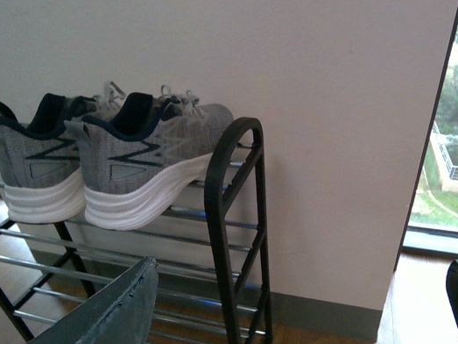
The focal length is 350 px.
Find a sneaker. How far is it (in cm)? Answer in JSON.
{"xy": [143, 155], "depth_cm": 35.7}
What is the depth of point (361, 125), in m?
0.537
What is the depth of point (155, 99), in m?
0.387
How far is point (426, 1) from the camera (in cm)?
43.4
